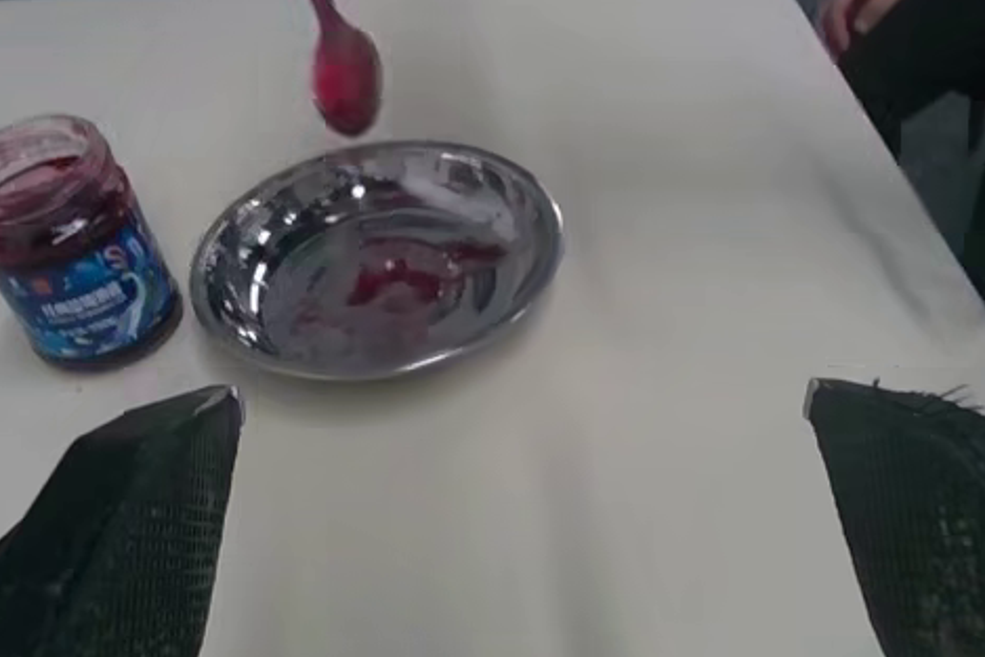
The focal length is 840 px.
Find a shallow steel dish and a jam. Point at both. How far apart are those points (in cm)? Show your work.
Shallow steel dish: pixel (372, 261), depth ≈ 33.5 cm
Jam: pixel (43, 198), depth ≈ 26.8 cm
Gap across the image ≈ 10.1 cm
Depth gap = 33.5 - 26.8 = 6.7 cm
Distance = sqrt(gap across the image^2 + depth gap^2) = sqrt(10.1^2 + 6.7^2) = 12.1 cm
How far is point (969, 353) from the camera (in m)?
0.283
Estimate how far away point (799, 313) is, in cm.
30.4
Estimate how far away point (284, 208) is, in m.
0.346
